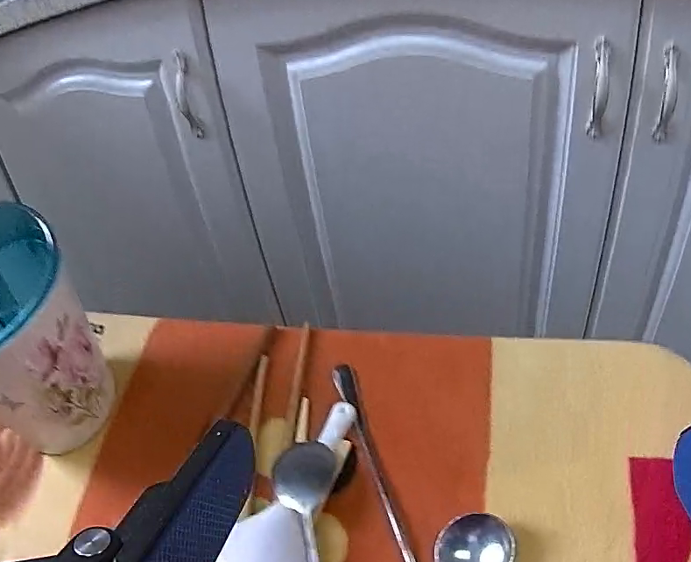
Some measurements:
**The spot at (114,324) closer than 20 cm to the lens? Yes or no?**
no

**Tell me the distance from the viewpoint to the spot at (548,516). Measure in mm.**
The camera is 260 mm from the spot at (548,516).

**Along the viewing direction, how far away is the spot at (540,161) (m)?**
It's 0.542 m away.

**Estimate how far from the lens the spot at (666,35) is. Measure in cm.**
Roughly 40.7 cm from the viewpoint.

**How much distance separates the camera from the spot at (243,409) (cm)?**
Maybe 35.1 cm.

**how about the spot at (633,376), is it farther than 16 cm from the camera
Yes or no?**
yes

